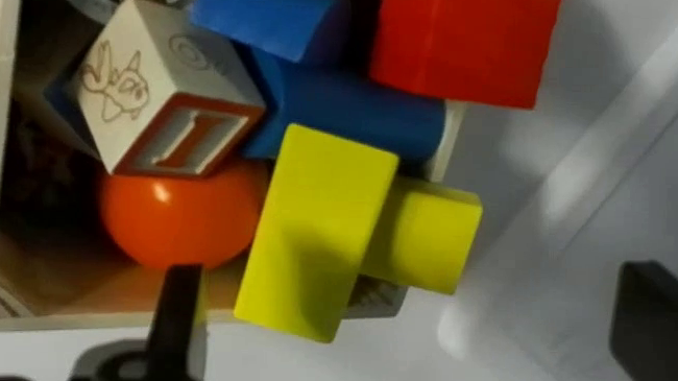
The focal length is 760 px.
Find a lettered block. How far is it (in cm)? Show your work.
Position in the image: (171, 91)
Opposite edges: (88, 51), (231, 150)
Size in pixels = sqrt((231 - 88)^2 + (150 - 51)^2) = 174 px
Real size ≈ 4.1 cm
Distance = focal length * real size / size in pixels = 760 * 4.1 / 174 = 17.9 cm
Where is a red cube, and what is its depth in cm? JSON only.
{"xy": [474, 16], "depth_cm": 18.2}
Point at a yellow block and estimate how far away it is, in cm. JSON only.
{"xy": [317, 235], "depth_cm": 19.8}
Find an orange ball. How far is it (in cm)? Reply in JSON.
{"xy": [182, 218], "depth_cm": 20.3}
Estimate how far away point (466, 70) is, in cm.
18.6
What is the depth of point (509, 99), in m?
0.19
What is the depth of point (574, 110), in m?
0.33
